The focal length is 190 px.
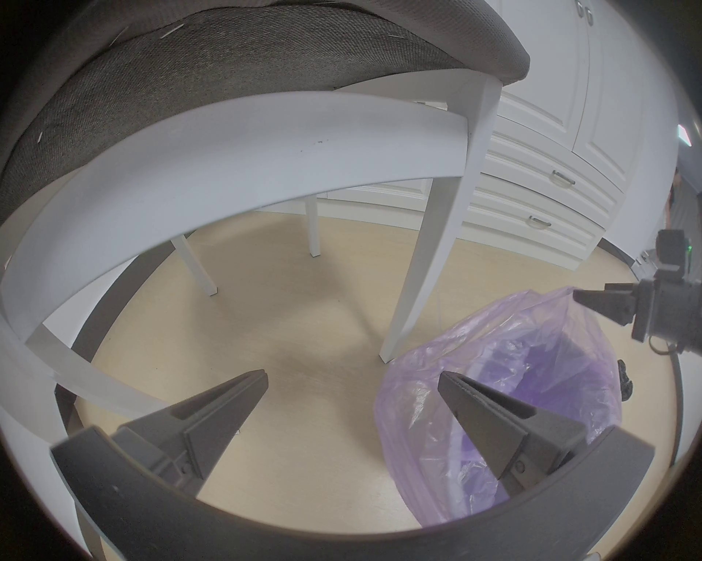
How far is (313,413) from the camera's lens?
292mm

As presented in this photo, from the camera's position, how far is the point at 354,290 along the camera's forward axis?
490 mm

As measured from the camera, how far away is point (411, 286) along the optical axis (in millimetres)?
200

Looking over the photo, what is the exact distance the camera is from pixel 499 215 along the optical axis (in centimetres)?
54.0

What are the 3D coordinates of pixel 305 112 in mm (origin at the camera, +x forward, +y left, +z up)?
(48, 15, 56)

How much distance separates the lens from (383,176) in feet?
0.26

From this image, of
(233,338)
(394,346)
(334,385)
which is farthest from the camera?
(233,338)

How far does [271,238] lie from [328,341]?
0.45 metres

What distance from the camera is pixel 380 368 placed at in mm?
352

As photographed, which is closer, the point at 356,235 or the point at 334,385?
the point at 334,385

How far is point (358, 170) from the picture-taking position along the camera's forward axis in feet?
0.23

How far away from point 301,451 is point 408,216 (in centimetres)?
73.1

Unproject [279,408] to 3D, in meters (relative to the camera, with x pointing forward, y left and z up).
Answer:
(0.294, 0.130, -0.233)

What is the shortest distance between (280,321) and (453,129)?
1.453ft

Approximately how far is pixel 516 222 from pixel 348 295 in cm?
66.0

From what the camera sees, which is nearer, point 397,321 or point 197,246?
point 397,321

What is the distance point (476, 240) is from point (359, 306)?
1.828 ft

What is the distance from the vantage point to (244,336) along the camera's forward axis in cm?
39.0

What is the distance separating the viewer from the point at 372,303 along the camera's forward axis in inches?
18.18

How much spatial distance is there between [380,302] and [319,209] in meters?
0.47

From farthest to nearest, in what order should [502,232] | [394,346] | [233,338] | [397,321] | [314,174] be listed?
[502,232]
[233,338]
[394,346]
[397,321]
[314,174]

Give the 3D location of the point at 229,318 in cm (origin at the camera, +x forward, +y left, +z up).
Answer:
(41.9, 30.4, -9.2)

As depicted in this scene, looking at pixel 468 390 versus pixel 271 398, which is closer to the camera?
pixel 468 390
